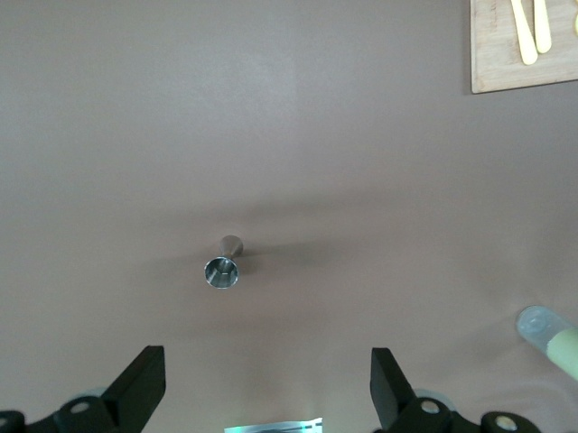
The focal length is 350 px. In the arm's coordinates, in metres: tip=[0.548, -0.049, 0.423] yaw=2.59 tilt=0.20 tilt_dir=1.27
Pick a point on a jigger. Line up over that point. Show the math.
Jigger: pixel (221, 272)
Going straight down, the gripper lands at: (272, 186)
Offset right in the image ≈ -0.075 m
Offset up in the image ≈ -0.101 m
Image right, in the arm's axes = (cos(yaw), sin(yaw)) = (cos(2.59), sin(2.59)) = (-0.852, 0.524)
Image up, in the arm's axes = (-sin(yaw), cos(yaw)) = (-0.524, -0.852)
Move = offset right × image right + offset up × image up = -0.075 × (-0.852, 0.524) + (-0.101) × (-0.524, -0.852) = (0.117, 0.047) m
Target = tip + move = (0.548, -0.049) + (0.117, 0.047) = (0.665, -0.002) m
Distance to move = √(0.117² + 0.047²) = 0.126 m
Lined up before the move (within 0.02 m)? 0.126 ≥ 0.02, so no
